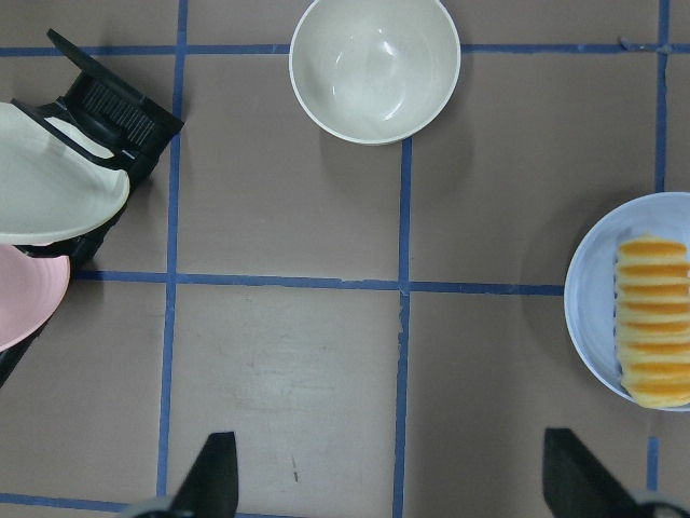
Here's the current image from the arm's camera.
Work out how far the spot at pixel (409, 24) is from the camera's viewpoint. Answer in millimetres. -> It's about 471 mm away.
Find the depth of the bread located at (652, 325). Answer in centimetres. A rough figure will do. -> Maybe 43 cm.
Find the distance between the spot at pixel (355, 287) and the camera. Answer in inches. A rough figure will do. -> Looks like 20 in.
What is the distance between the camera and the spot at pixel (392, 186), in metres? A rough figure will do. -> About 0.50 m from the camera.
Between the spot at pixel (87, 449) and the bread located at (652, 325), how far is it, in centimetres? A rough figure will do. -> My estimate is 56 cm.
